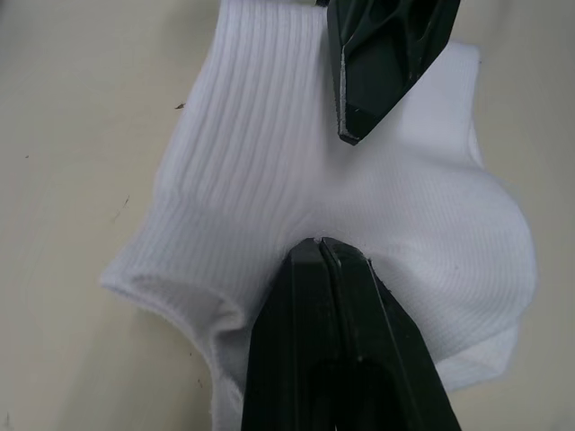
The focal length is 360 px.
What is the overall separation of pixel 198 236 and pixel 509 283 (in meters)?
0.076

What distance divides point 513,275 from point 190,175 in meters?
0.083

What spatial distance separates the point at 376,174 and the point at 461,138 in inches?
1.27

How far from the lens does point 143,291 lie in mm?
77

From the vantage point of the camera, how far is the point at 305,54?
9.7cm

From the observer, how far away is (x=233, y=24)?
9.2 centimetres

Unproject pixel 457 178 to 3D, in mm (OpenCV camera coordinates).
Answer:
(49, -10, 101)

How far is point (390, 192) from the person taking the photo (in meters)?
0.100

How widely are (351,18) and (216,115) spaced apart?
3.9cm

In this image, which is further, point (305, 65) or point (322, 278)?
point (305, 65)

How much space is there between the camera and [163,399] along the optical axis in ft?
0.295

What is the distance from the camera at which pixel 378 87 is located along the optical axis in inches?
3.32

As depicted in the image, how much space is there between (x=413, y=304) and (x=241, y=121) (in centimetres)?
6.2

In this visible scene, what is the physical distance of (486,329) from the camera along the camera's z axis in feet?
0.276

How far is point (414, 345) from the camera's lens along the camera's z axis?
0.060 meters

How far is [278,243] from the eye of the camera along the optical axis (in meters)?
0.088

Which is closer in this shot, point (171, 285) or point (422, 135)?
point (171, 285)

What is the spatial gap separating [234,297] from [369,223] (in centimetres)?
4.4

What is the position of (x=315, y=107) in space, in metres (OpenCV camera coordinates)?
(0.008, -0.030, 0.098)

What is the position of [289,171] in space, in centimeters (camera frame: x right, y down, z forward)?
(0.1, -1.1, 9.3)
